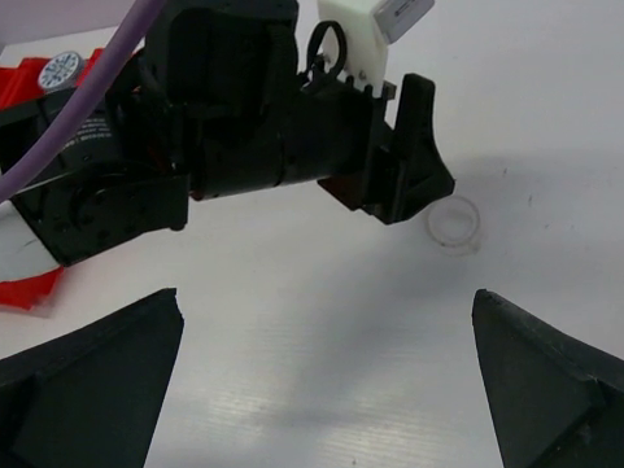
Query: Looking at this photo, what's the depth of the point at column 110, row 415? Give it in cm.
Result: 10.8 cm
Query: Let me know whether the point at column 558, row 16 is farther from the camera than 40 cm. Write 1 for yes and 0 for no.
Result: 1
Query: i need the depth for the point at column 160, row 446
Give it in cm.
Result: 45.7 cm
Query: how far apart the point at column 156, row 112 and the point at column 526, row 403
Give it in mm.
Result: 226 mm
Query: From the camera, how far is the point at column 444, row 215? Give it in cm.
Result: 45.6 cm
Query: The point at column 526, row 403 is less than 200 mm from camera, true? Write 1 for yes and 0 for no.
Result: 1
